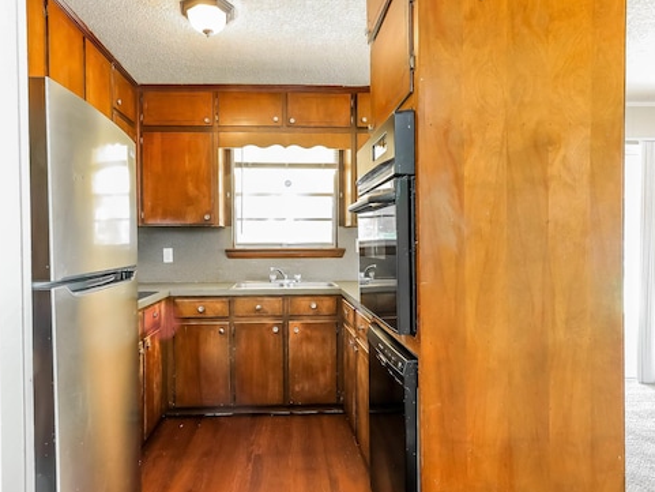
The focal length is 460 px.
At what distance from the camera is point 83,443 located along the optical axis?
4.29 ft

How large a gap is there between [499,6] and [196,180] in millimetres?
2608

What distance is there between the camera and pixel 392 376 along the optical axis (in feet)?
5.10

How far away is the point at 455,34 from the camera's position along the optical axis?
1.33 meters

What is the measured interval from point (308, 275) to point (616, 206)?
269 cm

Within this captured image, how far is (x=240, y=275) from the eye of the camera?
12.5ft

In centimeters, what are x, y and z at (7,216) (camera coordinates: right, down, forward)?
(-76, -7, 103)

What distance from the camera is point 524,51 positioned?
135 cm

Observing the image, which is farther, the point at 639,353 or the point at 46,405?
the point at 639,353

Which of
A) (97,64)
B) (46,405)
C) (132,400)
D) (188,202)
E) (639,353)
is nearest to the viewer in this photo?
(46,405)

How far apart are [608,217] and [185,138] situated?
2.93 meters

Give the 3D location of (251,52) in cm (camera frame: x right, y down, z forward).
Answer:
(-49, -124, 291)

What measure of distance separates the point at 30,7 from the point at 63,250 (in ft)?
4.53

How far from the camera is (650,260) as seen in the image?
4062 millimetres

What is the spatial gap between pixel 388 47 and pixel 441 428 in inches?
51.1

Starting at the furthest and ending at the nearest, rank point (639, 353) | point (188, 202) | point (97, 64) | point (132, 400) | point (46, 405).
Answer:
point (639, 353) > point (188, 202) > point (97, 64) > point (132, 400) > point (46, 405)

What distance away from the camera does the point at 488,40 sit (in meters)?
1.34

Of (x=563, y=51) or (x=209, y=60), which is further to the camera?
(x=209, y=60)

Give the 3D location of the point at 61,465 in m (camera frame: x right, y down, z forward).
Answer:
(-0.72, 0.60, 1.20)

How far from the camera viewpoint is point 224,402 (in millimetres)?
3167

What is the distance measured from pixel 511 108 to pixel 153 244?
10.2 ft

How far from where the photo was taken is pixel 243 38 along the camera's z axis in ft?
8.87

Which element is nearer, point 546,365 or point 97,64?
point 546,365
